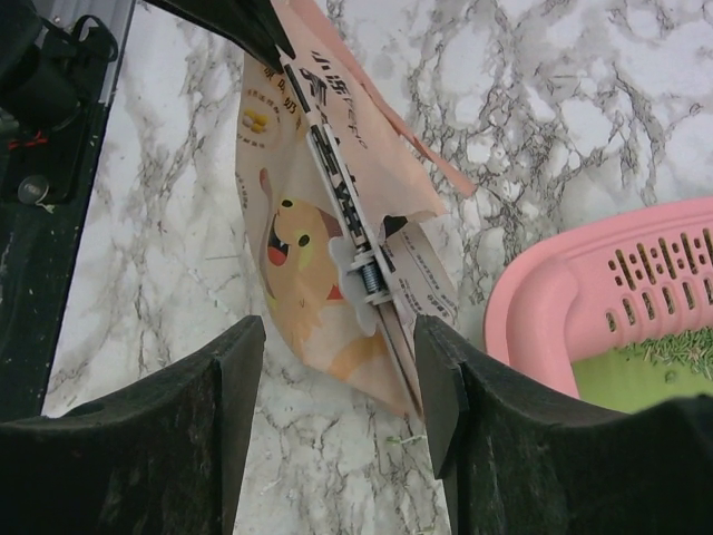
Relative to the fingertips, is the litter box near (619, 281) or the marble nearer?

That would be the litter box.

